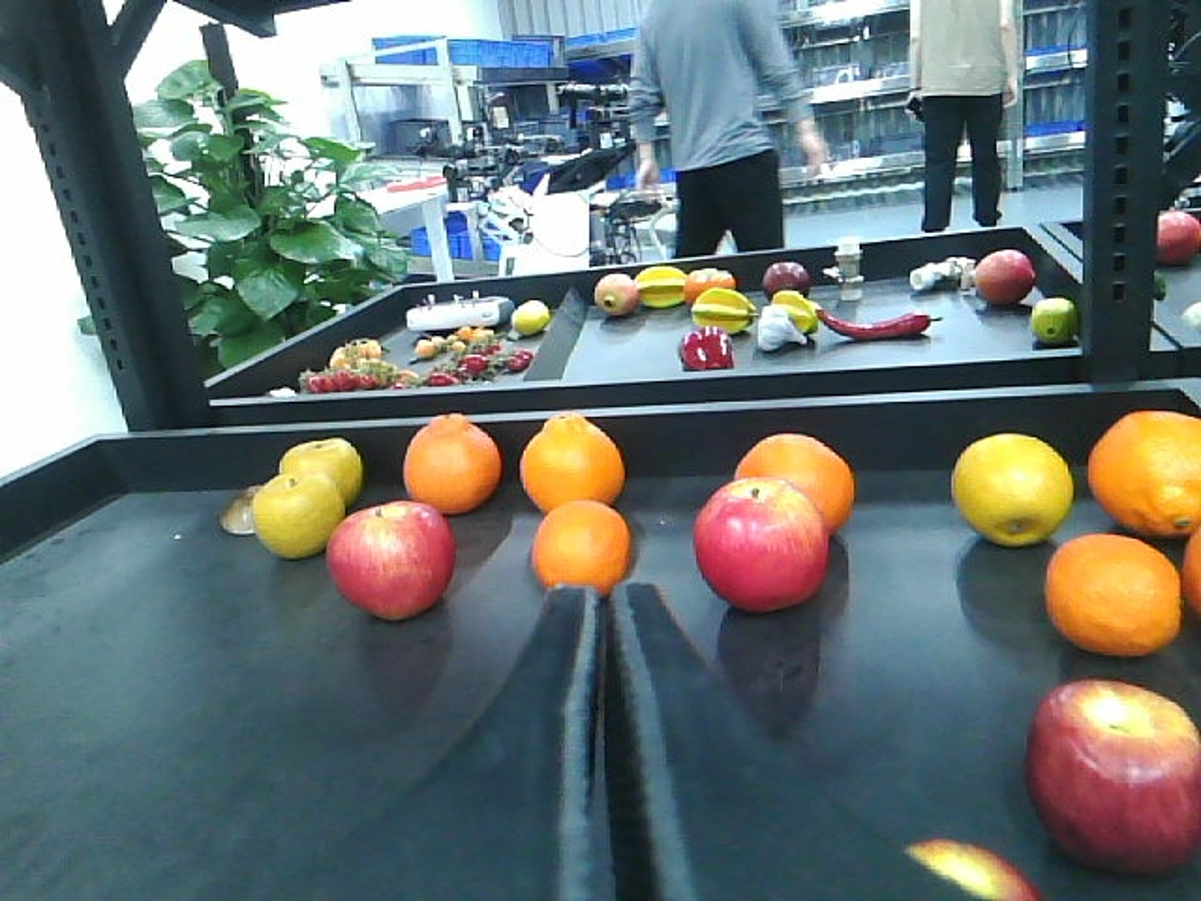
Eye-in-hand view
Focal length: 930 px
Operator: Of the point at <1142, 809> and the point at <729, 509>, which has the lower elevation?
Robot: It's the point at <1142, 809>.
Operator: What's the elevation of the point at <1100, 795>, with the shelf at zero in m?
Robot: It's 0.056 meters up.
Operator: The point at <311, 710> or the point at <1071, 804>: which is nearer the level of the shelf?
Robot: It's the point at <311, 710>.
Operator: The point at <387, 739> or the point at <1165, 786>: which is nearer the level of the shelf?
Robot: The point at <387, 739> is lower.
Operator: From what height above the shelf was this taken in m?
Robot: It's 0.364 meters up.
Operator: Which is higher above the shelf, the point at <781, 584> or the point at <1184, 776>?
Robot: The point at <1184, 776> is higher.
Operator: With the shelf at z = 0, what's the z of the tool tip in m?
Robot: The drop is 0.296 meters.
